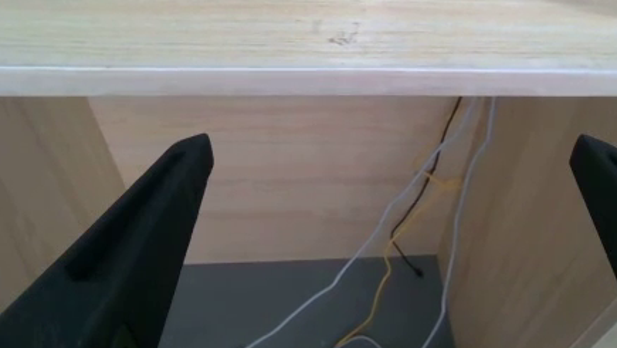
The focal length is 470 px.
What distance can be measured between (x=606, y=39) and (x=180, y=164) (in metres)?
0.30

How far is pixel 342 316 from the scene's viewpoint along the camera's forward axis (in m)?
1.14

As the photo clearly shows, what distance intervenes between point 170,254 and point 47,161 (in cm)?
74.4

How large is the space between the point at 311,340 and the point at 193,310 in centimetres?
29.5

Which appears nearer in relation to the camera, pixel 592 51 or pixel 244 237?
pixel 592 51

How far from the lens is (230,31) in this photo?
288 millimetres

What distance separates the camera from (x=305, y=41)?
0.28 meters

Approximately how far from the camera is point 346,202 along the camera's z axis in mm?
1072

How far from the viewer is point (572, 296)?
1.920ft

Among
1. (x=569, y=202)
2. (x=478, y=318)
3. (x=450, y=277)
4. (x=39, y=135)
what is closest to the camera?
(x=569, y=202)

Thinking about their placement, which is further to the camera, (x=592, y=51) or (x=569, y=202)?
(x=569, y=202)

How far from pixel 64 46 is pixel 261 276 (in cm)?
99.3

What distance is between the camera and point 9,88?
0.27 m

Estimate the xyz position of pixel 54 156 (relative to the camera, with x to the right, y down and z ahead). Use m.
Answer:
(-0.397, -0.027, 0.772)

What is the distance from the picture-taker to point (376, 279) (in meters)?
1.19

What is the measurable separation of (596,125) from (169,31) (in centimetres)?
49.1

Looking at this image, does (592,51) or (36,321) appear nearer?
(36,321)

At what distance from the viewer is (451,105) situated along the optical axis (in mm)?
866

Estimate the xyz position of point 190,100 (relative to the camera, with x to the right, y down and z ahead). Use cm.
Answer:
(-21.2, -13.3, 86.6)

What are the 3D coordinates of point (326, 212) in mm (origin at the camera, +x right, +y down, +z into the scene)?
(43, 92, 1100)

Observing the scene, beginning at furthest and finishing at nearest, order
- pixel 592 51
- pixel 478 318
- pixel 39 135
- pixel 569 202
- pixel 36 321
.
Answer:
pixel 478 318
pixel 39 135
pixel 569 202
pixel 592 51
pixel 36 321

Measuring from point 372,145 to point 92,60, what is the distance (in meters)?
0.72

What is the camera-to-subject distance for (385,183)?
1.02 meters
